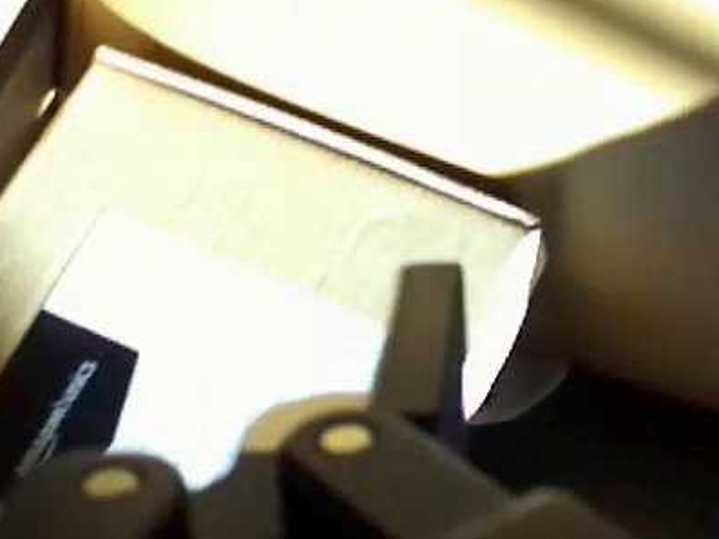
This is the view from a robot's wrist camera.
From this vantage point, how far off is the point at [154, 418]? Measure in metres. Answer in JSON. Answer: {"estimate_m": 0.411}
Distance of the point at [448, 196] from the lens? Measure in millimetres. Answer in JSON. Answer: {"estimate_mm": 432}
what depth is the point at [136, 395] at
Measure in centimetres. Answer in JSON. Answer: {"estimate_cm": 41.3}
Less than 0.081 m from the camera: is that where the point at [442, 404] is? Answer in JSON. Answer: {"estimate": false}
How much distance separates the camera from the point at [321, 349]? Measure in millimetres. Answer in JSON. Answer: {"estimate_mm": 416}
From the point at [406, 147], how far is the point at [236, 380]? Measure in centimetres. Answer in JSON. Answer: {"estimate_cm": 9.1}
